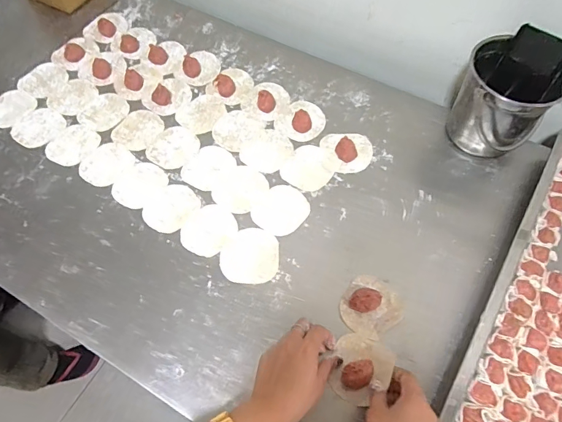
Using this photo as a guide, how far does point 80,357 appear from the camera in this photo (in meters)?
1.220

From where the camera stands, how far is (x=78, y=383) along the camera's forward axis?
1.204 m

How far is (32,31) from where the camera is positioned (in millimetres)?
774

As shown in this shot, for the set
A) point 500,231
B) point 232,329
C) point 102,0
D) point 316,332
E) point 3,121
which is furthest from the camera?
point 102,0

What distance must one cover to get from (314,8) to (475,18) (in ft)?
0.954

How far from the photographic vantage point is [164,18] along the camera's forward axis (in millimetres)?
797

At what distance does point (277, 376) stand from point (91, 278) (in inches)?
11.57

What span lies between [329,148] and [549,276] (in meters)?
0.350

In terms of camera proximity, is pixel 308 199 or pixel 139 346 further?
pixel 308 199

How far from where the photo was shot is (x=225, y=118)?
0.685 metres

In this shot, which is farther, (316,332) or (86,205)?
(86,205)

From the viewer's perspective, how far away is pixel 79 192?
2.022ft

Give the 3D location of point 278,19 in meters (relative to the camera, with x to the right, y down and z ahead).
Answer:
(-0.004, -0.391, 0.825)

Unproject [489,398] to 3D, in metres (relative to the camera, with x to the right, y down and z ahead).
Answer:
(0.232, 0.209, 0.450)

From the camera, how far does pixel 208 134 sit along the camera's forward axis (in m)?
0.667

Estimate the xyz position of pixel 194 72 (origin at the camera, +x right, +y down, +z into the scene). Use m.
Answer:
(-0.154, -0.247, 0.719)

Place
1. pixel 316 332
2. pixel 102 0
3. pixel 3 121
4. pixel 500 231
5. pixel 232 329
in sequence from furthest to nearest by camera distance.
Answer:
pixel 102 0 → pixel 3 121 → pixel 500 231 → pixel 232 329 → pixel 316 332

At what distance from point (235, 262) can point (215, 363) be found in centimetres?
13.3

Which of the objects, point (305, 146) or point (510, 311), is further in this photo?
point (305, 146)

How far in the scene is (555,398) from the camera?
17.69 inches

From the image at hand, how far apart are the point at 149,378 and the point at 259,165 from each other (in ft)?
1.101

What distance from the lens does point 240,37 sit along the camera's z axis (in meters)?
0.774

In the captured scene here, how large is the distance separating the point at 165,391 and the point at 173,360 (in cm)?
3.6
